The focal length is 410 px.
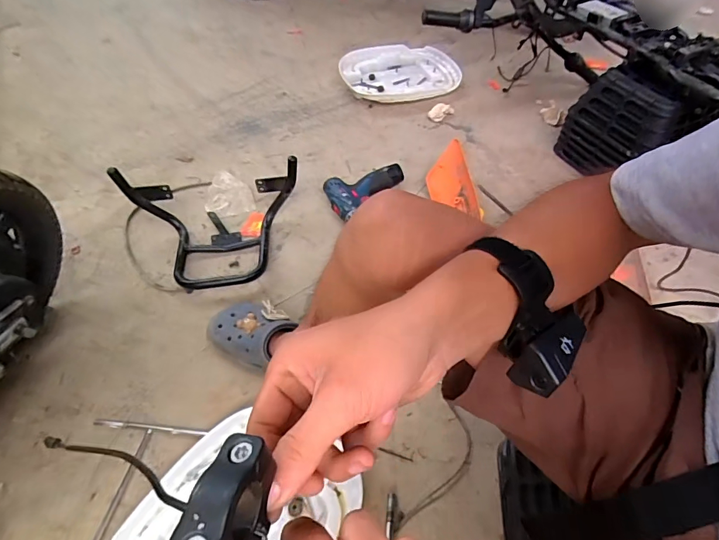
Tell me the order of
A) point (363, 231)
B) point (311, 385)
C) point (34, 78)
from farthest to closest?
point (34, 78)
point (363, 231)
point (311, 385)

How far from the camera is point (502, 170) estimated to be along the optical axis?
1031 millimetres

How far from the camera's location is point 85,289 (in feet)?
2.75

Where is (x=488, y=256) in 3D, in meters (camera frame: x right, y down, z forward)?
(0.086, -0.009, 0.264)

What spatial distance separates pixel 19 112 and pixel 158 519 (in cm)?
113.8

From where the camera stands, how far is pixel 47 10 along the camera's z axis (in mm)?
1447

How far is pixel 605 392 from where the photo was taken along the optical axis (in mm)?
315

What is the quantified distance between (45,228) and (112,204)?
28.0 cm

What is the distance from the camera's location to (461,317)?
0.23 meters

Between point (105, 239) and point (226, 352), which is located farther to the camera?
point (105, 239)

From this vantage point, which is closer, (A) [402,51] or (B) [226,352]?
(B) [226,352]

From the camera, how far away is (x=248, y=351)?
27.26 inches

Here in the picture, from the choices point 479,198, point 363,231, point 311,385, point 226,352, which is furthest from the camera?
point 479,198

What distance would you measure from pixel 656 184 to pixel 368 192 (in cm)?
70.5

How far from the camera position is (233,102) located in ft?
3.95

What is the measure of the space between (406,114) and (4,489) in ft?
3.69

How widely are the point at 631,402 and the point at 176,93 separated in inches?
51.50

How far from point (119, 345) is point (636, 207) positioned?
0.81 meters

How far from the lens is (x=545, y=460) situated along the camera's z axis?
38.5cm

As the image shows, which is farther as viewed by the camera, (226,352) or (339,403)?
(226,352)

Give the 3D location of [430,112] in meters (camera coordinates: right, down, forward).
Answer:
(0.209, -0.452, 1.171)

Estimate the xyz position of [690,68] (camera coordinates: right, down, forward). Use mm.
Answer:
(685, -415, 791)

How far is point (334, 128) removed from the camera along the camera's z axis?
44.49 inches
